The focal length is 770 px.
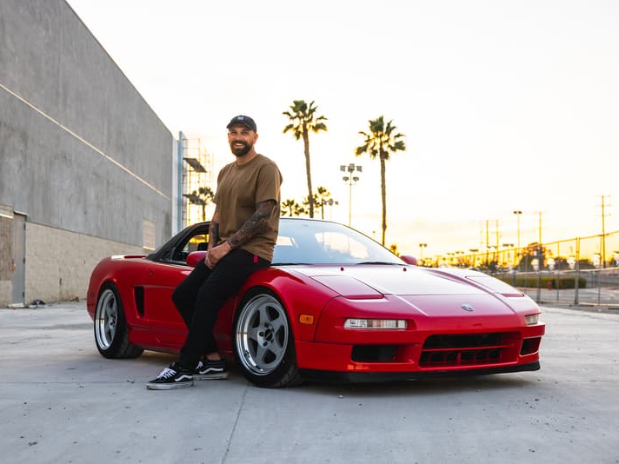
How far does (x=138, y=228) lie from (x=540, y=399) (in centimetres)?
3431

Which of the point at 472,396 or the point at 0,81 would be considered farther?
the point at 0,81

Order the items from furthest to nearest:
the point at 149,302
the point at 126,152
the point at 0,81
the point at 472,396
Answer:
the point at 126,152 > the point at 0,81 > the point at 149,302 > the point at 472,396

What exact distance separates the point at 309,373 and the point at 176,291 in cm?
123

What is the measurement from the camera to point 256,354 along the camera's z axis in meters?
5.21

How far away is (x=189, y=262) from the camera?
560cm

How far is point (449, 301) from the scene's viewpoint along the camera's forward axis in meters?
4.96

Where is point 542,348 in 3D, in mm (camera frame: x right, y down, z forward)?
(2385, 1199, 7950)

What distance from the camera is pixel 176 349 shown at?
19.6ft

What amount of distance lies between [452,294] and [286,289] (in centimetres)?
111

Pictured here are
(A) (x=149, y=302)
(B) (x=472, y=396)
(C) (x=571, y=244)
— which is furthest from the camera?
(C) (x=571, y=244)

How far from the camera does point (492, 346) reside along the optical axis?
5.00 meters

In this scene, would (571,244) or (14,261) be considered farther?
(571,244)

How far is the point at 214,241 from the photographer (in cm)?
559

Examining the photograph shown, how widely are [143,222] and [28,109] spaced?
18.7 m

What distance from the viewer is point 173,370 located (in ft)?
16.7

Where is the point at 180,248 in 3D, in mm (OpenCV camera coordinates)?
(-1085, 135, 6453)

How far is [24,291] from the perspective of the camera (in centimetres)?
2044

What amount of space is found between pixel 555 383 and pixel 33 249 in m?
18.4

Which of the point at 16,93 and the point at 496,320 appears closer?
the point at 496,320

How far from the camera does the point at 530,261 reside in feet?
92.9

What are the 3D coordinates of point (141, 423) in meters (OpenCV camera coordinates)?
(-0.85, 0.97, 3.89)

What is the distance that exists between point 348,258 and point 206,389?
1535mm
